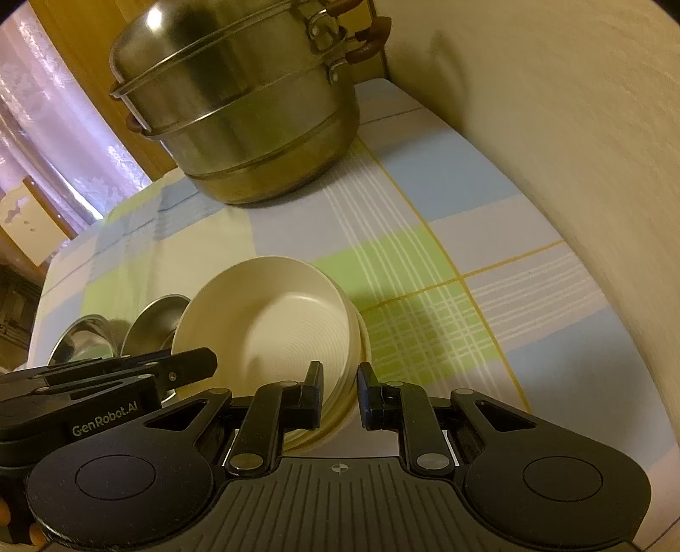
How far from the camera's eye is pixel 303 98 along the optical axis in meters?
0.276

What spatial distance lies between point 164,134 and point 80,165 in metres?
1.441

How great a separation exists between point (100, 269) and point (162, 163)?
0.779 ft

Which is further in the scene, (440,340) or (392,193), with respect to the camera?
(392,193)

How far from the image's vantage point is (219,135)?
0.280 m

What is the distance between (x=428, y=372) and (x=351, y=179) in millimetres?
245

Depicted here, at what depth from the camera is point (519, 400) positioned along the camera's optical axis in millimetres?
202

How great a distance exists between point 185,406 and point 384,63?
626 mm

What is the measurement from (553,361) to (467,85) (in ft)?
1.056

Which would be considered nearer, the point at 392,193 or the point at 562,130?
the point at 562,130

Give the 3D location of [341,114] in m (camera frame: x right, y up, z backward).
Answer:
(0.004, 0.207, -0.326)

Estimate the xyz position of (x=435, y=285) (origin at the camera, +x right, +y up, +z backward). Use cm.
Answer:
(8.5, 0.7, -26.9)

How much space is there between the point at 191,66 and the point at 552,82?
0.317 m

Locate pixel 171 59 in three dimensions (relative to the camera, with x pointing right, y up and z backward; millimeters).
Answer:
(-151, 213, -200)

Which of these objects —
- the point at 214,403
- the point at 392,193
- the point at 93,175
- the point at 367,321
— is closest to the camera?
the point at 214,403

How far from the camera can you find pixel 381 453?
0.697ft

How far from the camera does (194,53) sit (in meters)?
0.200

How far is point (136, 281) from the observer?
0.394 m

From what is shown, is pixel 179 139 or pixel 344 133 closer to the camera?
pixel 179 139

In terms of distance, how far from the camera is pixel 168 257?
39.5 cm

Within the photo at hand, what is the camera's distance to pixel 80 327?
0.333 m

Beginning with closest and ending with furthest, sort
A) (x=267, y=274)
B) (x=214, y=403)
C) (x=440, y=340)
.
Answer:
(x=214, y=403) < (x=267, y=274) < (x=440, y=340)

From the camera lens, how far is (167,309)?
29.5 centimetres
